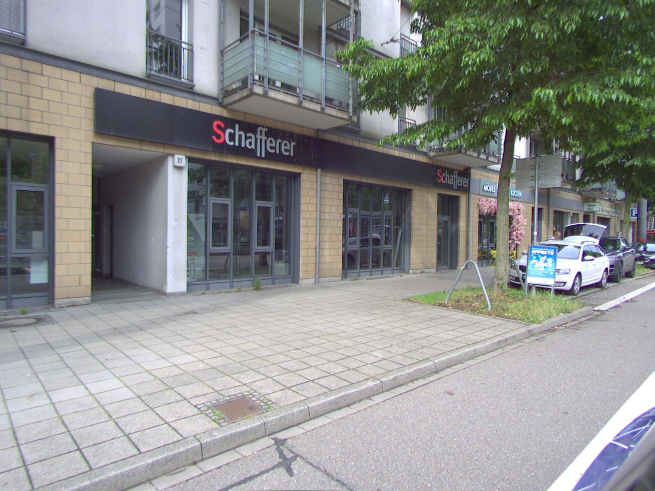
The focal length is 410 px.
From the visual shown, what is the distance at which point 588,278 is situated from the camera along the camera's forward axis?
492 inches

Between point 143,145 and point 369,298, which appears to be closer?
point 143,145

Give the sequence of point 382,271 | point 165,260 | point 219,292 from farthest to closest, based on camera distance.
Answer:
point 382,271 → point 219,292 → point 165,260

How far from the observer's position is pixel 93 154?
28.0 ft

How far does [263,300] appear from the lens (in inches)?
332

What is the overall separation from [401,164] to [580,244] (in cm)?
585

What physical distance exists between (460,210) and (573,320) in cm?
957

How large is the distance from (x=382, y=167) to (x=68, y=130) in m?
8.99

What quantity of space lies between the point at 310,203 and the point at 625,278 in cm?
1297

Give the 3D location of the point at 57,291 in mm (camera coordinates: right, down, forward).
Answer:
(-4875, 792, 6989)

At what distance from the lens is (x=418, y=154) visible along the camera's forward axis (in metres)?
14.8

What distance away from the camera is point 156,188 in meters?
8.93

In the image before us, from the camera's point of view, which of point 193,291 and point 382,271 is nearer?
point 193,291

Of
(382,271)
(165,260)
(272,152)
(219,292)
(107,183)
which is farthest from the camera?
(382,271)

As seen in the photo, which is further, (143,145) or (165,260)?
(165,260)

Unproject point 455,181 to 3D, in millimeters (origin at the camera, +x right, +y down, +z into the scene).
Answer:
(5028, -2444, 16441)

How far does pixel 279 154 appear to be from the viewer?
10.3 meters

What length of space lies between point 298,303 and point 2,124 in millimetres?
5986

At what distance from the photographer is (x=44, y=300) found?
717cm

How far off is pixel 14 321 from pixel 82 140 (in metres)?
3.28

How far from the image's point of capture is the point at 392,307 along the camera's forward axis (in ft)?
26.7

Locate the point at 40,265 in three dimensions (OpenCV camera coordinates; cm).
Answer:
(-541, 36, 728)

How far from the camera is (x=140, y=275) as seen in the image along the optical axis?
972 centimetres
